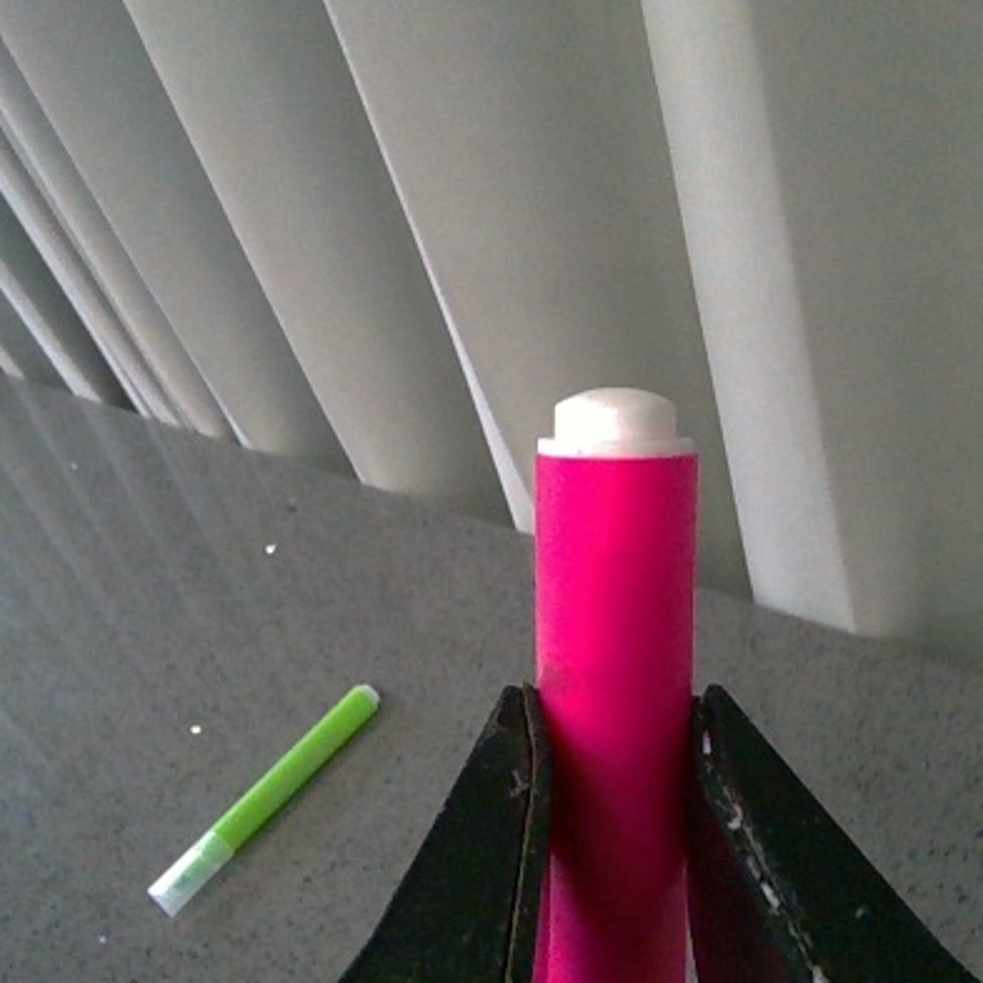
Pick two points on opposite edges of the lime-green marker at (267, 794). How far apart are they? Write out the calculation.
Real span: about 13.3 cm
Endpoints: (158, 904), (374, 688)
Apparent span = sqrt((374 - 158)^2 + (904 - 688)^2) = 305 px
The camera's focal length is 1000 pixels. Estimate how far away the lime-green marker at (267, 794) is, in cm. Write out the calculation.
Depth = focal length * real span / apparent span = 1000 * 13.3 / 305 = 43.6 cm
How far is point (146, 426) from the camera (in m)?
0.84
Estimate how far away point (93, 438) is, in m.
0.85
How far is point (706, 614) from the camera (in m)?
0.48
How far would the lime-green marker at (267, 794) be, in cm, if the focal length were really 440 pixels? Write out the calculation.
Depth = focal length * real span / apparent span = 440 * 13.3 / 305 = 19.2 cm
